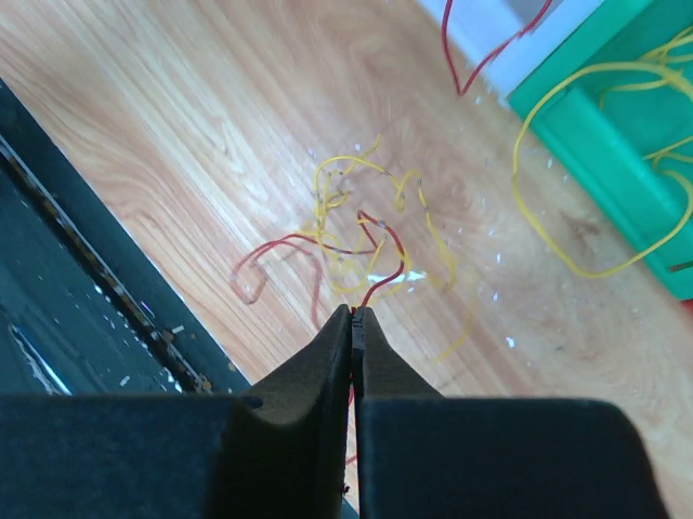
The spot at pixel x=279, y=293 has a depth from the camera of 27.1 centimetres.
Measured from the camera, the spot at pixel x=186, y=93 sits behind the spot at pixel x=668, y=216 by 8.3 centimetres.
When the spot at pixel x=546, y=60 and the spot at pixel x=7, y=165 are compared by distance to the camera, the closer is the spot at pixel x=546, y=60.
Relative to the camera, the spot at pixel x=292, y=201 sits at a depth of 26.2 centimetres.
